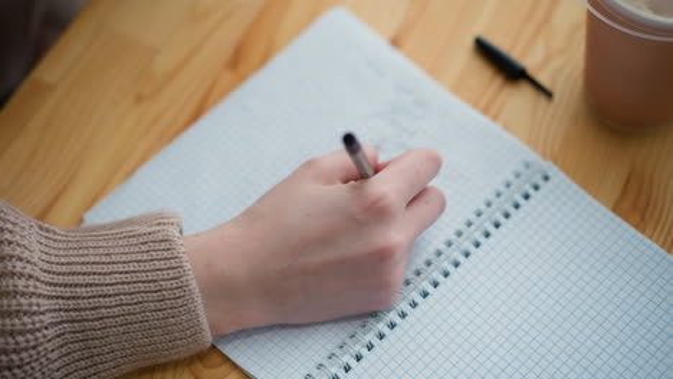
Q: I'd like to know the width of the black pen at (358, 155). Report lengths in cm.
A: 0.7
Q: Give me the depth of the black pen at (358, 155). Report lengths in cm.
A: 47.7
